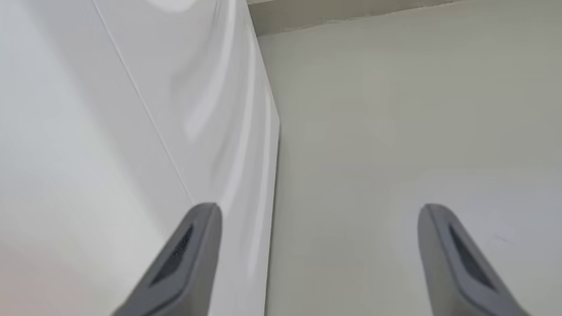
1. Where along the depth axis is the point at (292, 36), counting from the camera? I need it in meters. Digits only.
1.183
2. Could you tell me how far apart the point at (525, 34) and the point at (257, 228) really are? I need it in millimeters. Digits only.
705
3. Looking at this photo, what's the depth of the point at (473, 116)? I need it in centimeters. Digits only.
82.2
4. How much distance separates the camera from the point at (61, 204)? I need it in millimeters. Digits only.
343
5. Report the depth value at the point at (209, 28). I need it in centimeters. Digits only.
53.8
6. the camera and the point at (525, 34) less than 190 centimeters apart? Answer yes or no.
Yes
